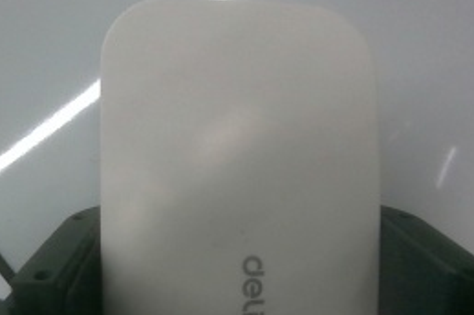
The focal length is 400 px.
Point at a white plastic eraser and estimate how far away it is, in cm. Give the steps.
Position in the image: (240, 165)
Opposite edges: (103, 213), (379, 213)
Size in the image = 379 - 103 = 276 px
Real size ≈ 5.6 cm
Distance from the camera = focal length · real size / size in the image = 400 · 5.6 / 276 = 8.1 cm
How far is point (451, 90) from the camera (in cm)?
11.8
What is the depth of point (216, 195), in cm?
7.7
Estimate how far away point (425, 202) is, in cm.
11.9
